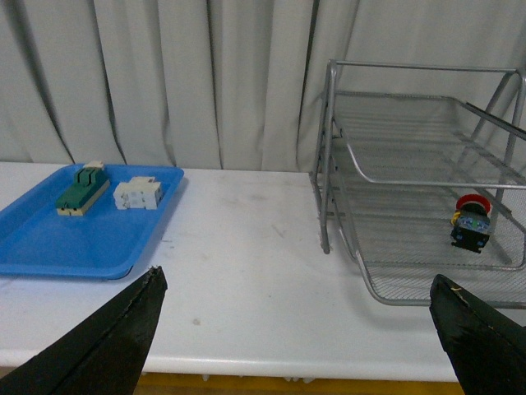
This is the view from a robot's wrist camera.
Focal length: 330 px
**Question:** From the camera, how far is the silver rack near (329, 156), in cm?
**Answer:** It's roughly 51.2 centimeters from the lens.

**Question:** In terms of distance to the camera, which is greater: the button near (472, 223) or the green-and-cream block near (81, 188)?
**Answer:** The farther one is the green-and-cream block.

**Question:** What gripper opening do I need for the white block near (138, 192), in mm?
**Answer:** Somewhere near 87 millimeters.

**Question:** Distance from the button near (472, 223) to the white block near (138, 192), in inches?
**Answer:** Best guess: 20.8 inches.

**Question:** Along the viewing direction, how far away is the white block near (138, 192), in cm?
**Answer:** 60.5 centimeters from the camera.

